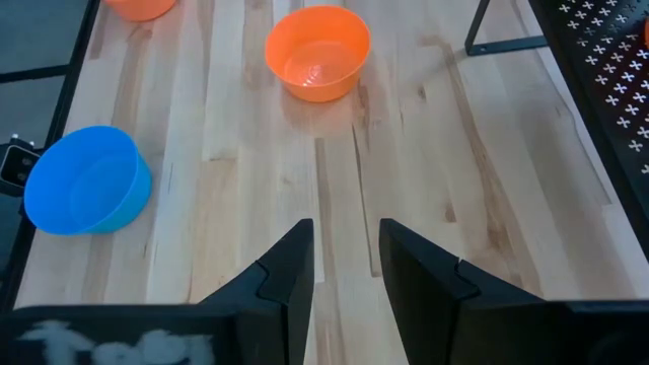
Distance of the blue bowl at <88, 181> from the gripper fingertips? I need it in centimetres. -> 38.4
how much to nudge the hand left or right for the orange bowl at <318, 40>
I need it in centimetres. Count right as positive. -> -1.6
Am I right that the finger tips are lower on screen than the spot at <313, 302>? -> no
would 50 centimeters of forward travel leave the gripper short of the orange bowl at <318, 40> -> no
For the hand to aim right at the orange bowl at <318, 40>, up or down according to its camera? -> up
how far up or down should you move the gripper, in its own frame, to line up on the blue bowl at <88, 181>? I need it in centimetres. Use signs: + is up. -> -7.7
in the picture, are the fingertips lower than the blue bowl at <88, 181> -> yes
